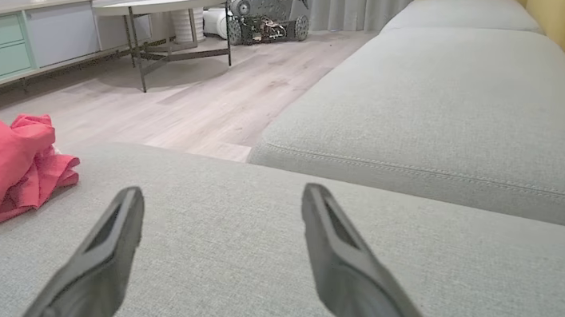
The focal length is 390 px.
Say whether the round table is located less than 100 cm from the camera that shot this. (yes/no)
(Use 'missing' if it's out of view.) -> No
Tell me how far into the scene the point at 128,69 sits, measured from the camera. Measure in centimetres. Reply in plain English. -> The camera is 269.3 cm from the point at 128,69.
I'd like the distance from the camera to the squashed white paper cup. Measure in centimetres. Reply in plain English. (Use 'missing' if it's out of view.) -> missing
